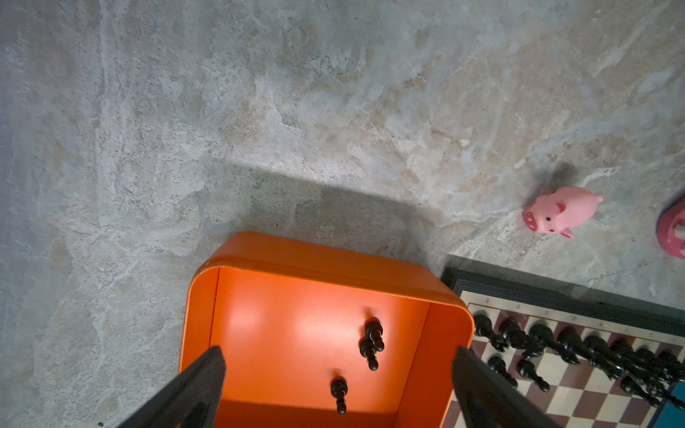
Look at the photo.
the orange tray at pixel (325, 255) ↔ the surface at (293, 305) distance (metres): 0.06
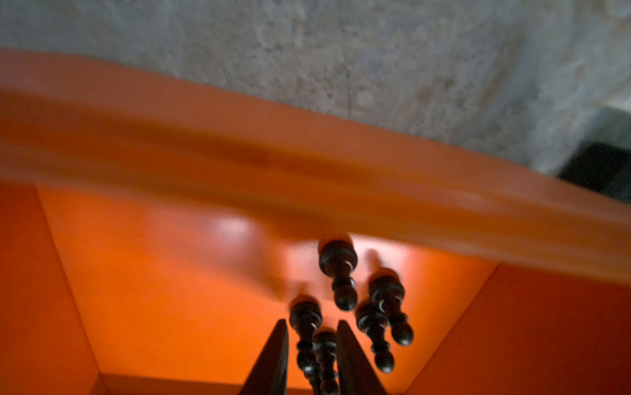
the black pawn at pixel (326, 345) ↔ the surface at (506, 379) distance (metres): 0.07
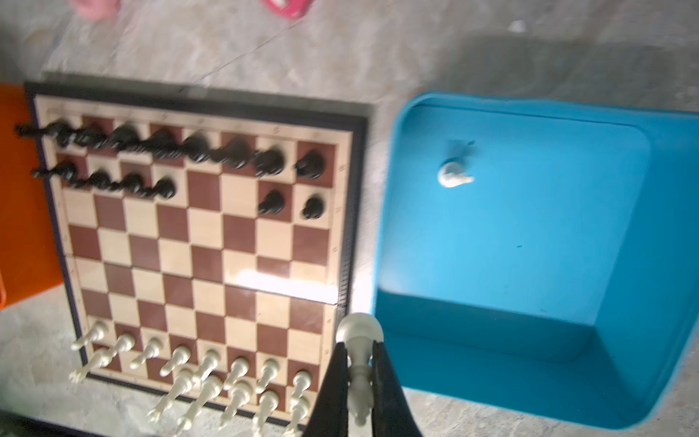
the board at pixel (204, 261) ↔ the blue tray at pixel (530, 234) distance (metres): 0.28
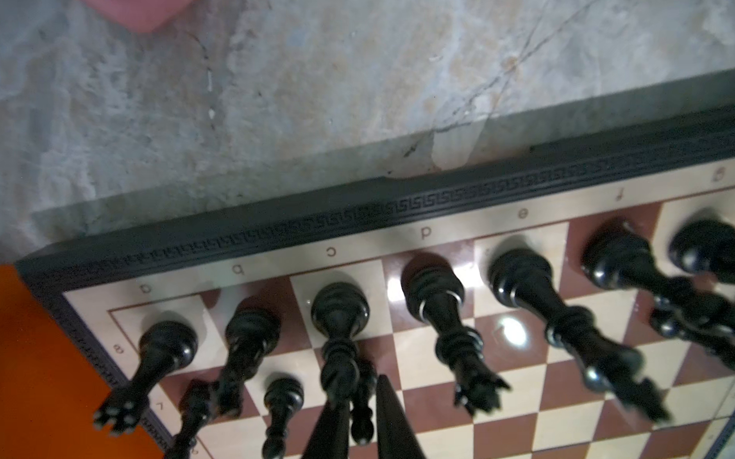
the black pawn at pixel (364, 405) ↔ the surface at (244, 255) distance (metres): 0.06
